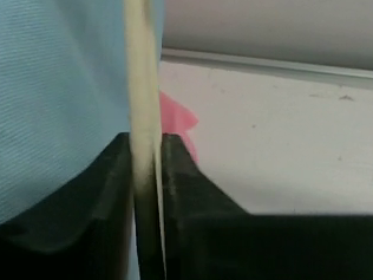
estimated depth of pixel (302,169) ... 55.3 cm.
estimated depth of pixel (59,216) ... 8.1 cm.
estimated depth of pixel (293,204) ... 53.9 cm.
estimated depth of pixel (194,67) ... 61.5 cm.
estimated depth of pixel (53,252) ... 5.0 cm.
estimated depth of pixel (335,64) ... 64.5 cm.
